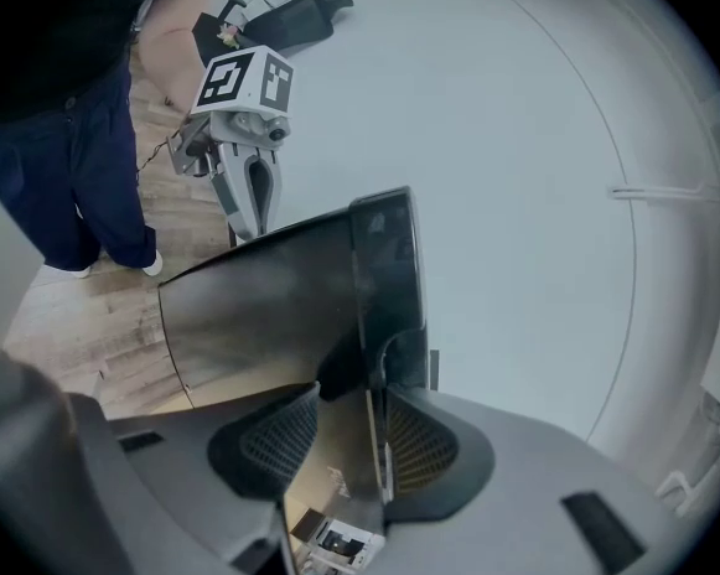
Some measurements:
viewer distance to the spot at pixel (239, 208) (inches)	6.1
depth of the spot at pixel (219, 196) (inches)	5.8
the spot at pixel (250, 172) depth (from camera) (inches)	7.1
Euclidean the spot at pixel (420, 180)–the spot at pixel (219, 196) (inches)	27.3
